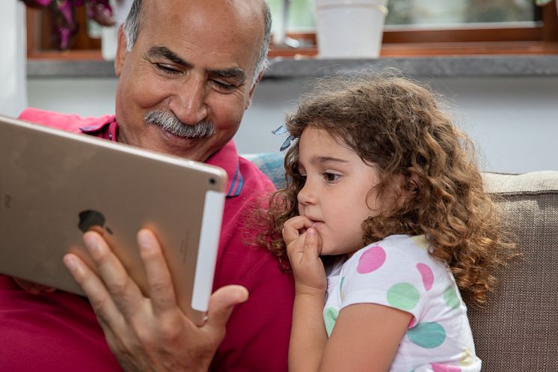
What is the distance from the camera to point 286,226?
1285 millimetres

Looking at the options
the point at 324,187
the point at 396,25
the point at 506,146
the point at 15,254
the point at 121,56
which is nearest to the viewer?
the point at 15,254

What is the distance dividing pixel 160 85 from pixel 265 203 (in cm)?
32

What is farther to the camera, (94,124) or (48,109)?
(48,109)

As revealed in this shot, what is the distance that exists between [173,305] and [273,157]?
0.80 meters

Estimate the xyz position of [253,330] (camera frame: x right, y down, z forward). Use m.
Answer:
(-0.05, 0.26, 1.30)

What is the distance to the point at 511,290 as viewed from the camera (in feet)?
4.16

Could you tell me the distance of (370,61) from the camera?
7.00 feet

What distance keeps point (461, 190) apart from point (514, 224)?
131 millimetres

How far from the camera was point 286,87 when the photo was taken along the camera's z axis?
89.6 inches

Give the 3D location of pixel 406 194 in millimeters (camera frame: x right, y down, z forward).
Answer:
(219, 14, 1243)

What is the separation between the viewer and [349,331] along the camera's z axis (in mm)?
1106

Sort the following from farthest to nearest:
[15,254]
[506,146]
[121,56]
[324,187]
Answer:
[506,146] → [121,56] → [324,187] → [15,254]

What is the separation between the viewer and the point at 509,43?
7.76 ft

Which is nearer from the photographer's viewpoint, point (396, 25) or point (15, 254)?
point (15, 254)

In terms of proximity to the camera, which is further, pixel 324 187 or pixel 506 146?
pixel 506 146

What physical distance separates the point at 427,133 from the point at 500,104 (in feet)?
3.07

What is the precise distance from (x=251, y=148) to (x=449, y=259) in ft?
4.01

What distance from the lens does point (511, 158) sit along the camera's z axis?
208cm

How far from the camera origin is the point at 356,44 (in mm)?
2193

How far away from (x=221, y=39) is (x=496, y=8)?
53.3 inches

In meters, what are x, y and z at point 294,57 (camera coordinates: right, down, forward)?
(0.05, -0.43, 2.40)

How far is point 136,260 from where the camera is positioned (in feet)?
3.17
